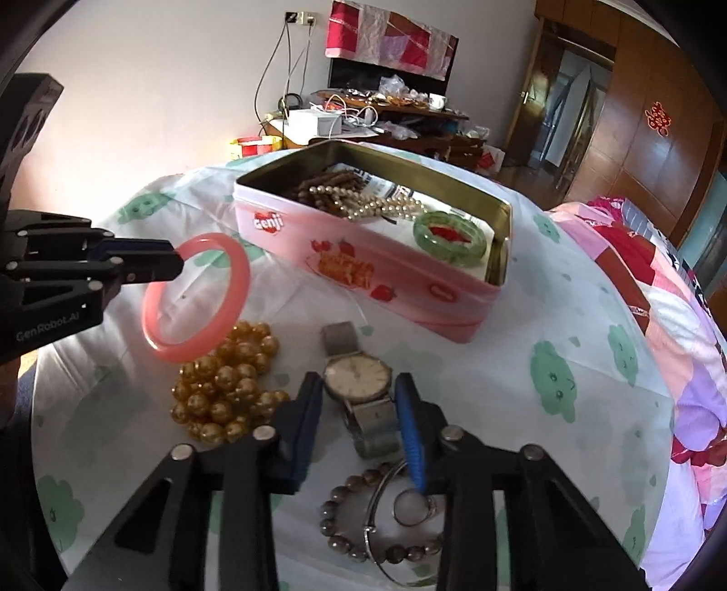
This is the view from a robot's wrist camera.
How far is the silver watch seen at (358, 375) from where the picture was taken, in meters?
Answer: Looks like 0.123 meters.
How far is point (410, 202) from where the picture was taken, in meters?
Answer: Looks like 0.253 meters.
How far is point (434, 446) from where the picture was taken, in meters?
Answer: Looks like 0.072 meters.
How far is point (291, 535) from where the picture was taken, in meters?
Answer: Looks like 0.087 meters.
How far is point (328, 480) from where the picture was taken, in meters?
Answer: Looks like 0.107 meters.
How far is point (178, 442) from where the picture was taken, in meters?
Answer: Looks like 0.103 meters.
